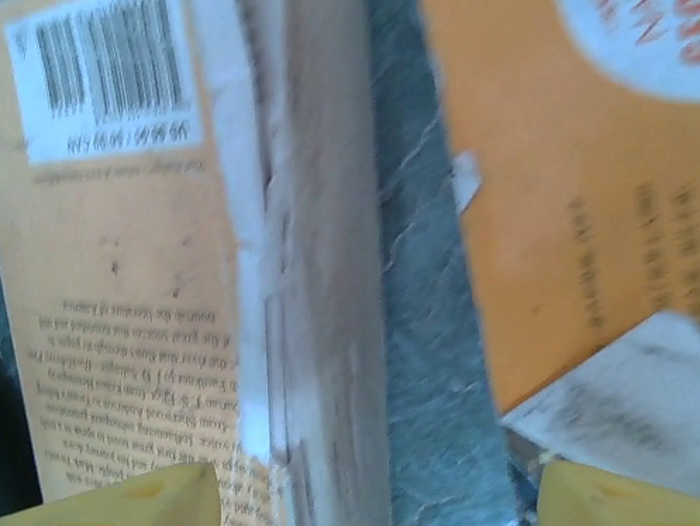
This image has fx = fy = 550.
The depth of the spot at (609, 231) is 4 inches.
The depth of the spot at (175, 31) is 4 inches.
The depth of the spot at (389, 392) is 5 inches.
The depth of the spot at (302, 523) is 4 inches.
